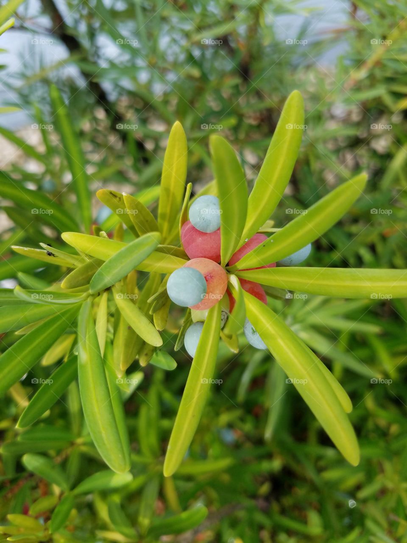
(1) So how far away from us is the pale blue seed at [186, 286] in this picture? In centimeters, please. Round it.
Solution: Roughly 11 cm.
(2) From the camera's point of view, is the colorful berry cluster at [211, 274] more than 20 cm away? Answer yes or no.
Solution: No.
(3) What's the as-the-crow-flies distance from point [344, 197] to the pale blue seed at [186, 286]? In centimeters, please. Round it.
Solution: Roughly 4 cm.
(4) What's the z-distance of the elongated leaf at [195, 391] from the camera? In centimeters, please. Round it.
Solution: Roughly 11 cm.
